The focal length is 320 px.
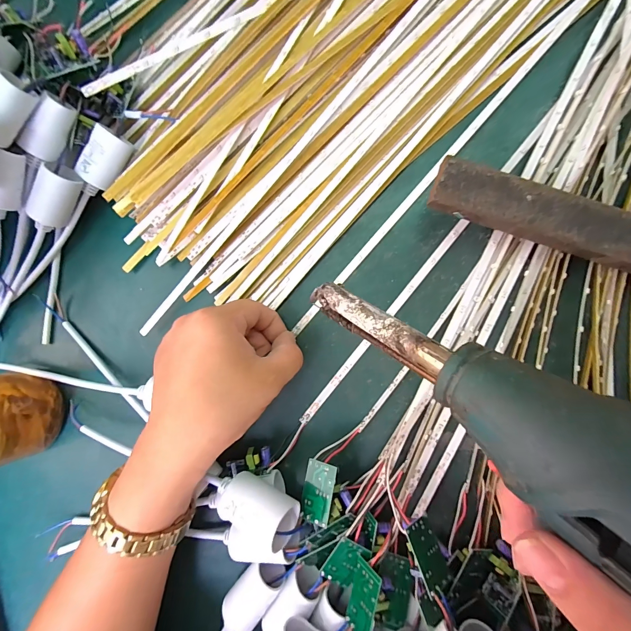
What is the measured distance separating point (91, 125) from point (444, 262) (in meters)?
0.293

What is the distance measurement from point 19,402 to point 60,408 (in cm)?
2.8

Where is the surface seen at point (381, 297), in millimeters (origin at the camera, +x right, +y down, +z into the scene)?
(49, -14, 242)

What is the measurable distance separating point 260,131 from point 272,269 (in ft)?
0.340

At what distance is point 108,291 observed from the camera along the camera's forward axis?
0.279 m

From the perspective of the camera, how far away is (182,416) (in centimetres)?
17.8

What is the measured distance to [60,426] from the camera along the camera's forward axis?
27.3 cm

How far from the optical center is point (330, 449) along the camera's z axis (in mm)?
221

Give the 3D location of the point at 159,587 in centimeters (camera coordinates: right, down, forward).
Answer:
(-10.6, 18.4, 21.9)

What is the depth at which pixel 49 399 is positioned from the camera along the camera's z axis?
26.7cm

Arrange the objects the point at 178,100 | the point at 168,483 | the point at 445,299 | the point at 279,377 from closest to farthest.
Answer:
the point at 168,483, the point at 279,377, the point at 445,299, the point at 178,100

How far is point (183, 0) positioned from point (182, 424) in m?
0.352

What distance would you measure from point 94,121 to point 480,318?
0.328 m

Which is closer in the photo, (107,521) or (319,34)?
(107,521)

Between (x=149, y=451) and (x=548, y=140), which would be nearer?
(x=149, y=451)

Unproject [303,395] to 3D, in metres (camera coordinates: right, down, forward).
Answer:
(-0.010, 0.061, 0.250)

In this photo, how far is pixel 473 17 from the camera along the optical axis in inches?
9.16

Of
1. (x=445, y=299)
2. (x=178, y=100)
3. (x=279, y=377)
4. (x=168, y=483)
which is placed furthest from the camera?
(x=178, y=100)

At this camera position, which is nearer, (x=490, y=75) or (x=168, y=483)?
(x=168, y=483)

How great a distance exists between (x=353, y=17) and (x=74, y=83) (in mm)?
212

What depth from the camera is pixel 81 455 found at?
0.288m

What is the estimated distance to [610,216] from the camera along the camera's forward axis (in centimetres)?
19.4

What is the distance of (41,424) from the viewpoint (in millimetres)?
260
